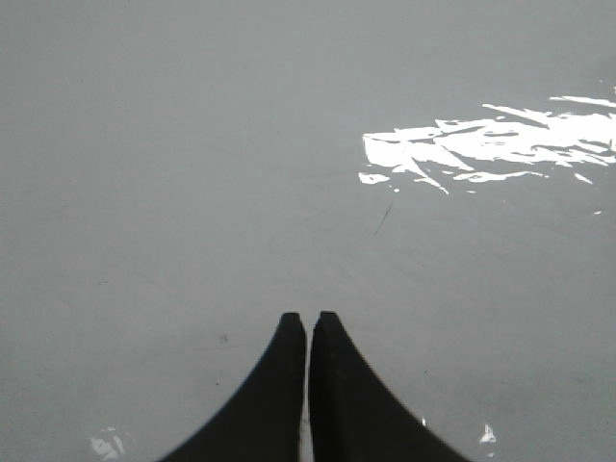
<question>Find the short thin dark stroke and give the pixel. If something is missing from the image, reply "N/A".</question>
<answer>384,218</answer>
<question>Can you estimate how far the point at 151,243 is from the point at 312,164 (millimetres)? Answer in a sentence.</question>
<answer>The 3D distance between the point at 312,164 and the point at 151,243 comes to 82 mm.</answer>
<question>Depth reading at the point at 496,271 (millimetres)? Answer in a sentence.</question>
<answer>The distance from the camera to the point at 496,271 is 198 mm.</answer>
